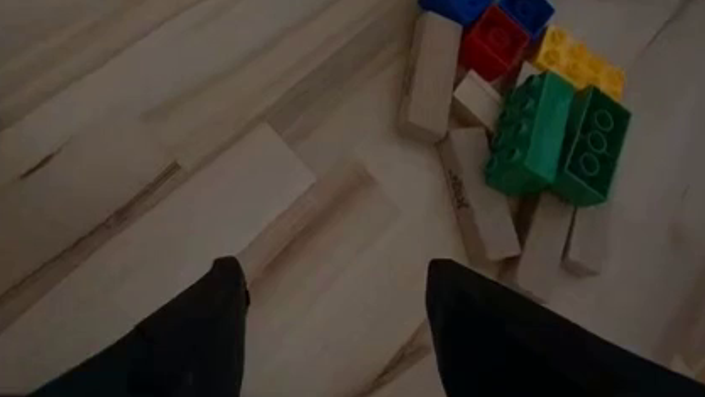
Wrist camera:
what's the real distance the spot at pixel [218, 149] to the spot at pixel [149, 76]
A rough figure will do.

2 inches

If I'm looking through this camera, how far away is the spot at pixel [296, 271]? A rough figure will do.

11 inches

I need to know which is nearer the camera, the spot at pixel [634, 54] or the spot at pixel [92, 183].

the spot at pixel [92, 183]

